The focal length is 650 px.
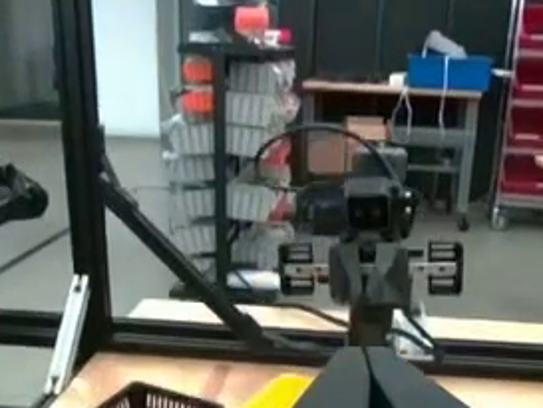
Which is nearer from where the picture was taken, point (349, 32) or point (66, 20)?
point (66, 20)

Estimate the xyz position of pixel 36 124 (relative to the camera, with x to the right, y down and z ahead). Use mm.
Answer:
(-1719, -573, 4874)

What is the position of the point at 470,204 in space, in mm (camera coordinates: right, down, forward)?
(1413, 5, 4531)

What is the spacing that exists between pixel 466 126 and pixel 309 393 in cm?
432.9

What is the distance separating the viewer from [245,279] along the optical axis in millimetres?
2892

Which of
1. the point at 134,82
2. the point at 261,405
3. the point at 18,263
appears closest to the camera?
the point at 261,405

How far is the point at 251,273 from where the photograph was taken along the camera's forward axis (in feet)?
9.61

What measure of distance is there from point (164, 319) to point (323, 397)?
33.19 inches

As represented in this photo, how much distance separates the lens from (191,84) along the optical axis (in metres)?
2.78

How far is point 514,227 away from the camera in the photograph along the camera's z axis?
4.41 metres

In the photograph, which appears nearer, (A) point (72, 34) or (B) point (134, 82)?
(A) point (72, 34)

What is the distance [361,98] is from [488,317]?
1863mm

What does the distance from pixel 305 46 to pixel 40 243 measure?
213.3cm

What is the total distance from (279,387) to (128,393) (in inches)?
6.07

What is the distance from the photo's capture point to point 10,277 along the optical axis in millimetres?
3342

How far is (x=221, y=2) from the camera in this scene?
13.680ft

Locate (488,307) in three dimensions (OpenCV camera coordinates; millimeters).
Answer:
(1056, 504, 3058)

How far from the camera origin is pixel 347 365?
0.09 m

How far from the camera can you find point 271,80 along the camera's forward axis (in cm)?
281.7

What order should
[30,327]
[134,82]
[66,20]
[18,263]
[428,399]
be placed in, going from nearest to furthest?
1. [428,399]
2. [66,20]
3. [30,327]
4. [18,263]
5. [134,82]

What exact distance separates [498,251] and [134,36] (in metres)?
2.93

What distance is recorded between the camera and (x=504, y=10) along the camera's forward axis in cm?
422.1

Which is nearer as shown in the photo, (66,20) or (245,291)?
(66,20)
